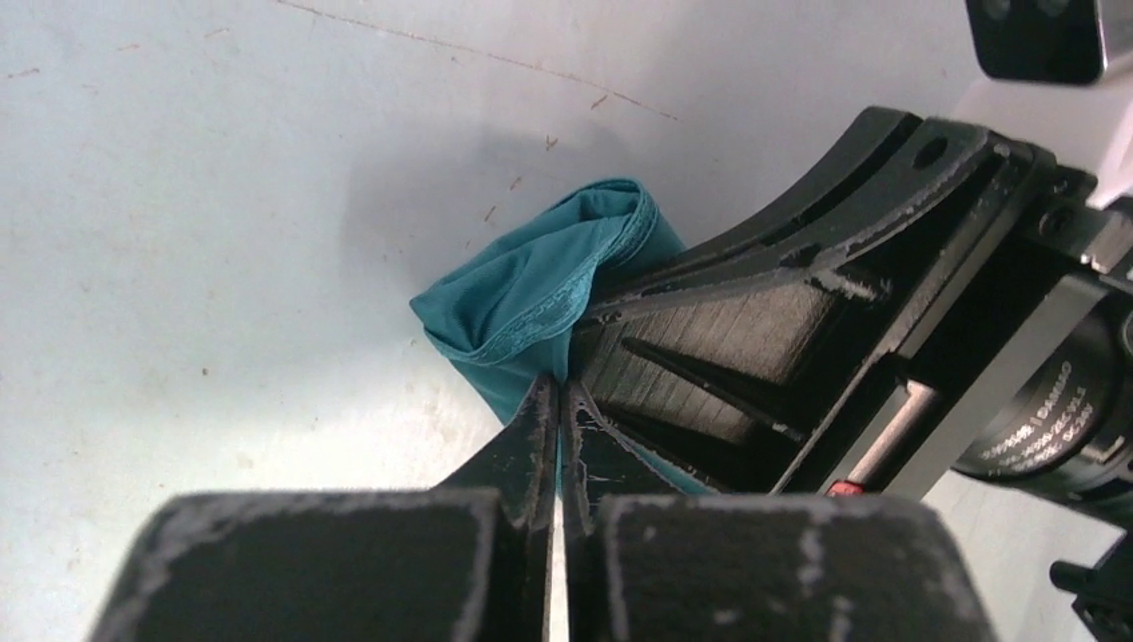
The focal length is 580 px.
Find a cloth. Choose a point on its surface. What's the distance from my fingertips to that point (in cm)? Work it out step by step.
Where the fingertips would meet: at (563, 392), depth ~ 14.9 cm
Cloth: at (497, 313), depth ~ 14.4 cm
Forward = object depth - fingertip depth = 14.4 - 14.9 = -0.5 cm
Right of the fingertips ~ -1.6 cm
Down from the fingertips ~ -2.0 cm
Total distance = sqrt(forward**2 + right**2 + down**2) = sqrt((-0.5)**2 + (-1.6)**2 + (-2.0)**2) = 2.6 cm
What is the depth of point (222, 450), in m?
0.14
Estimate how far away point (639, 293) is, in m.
0.14
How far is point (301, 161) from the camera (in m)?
0.14
